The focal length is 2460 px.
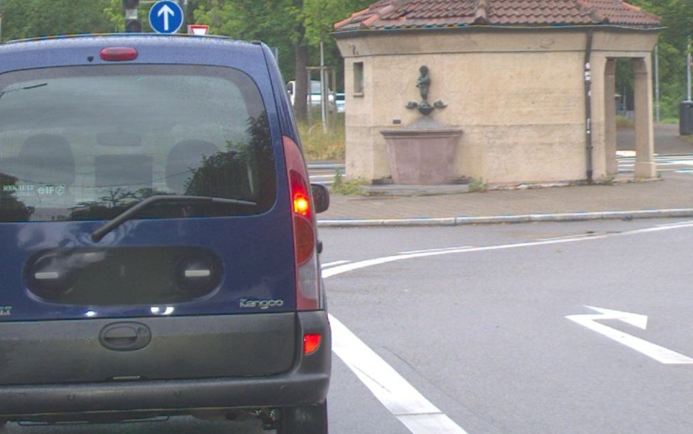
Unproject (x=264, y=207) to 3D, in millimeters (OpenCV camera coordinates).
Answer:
(-308, -36, 9227)

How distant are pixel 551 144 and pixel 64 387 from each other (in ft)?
98.2

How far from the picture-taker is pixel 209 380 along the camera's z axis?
30.1 ft

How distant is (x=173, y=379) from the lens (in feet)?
29.9

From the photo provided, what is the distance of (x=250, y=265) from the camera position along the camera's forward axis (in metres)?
9.14

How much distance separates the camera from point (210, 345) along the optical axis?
9140 millimetres

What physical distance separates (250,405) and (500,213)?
24.6 meters

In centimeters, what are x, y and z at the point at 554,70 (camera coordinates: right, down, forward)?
(326, -229, 3856)

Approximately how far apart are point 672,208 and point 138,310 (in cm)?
2530

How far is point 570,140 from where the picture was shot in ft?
127

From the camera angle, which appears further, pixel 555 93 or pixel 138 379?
pixel 555 93

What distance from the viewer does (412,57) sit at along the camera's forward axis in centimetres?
3919

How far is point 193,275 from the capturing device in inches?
360

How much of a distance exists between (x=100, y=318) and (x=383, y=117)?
3129 centimetres

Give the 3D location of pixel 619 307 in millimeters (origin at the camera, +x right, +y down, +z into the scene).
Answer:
(2255, 742, 20251)

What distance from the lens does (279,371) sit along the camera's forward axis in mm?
9227

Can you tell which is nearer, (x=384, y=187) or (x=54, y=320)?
(x=54, y=320)

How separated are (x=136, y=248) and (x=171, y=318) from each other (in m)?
0.28

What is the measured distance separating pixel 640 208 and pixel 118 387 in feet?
83.1

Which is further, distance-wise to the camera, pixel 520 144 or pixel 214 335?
pixel 520 144

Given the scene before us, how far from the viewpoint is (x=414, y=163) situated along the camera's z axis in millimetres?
39100
